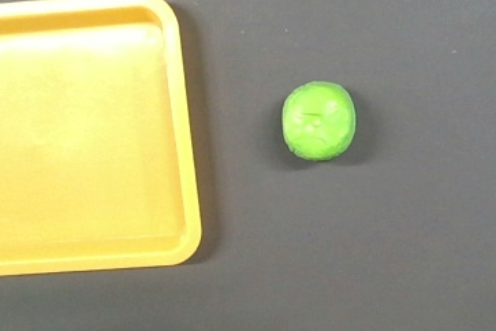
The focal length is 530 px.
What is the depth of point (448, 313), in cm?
56.0
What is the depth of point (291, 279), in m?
0.560
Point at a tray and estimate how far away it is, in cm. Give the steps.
Position in the image: (32, 141)
Opposite edges: (18, 3), (41, 272)
Span in the image = √((41 - 18)² + (272 - 3)²) = 270 px
True span ≈ 26.6 cm
Depth = focal length × true span / span in the image = 530 × 26.6 / 270 = 52.2 cm
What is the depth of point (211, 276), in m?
0.562
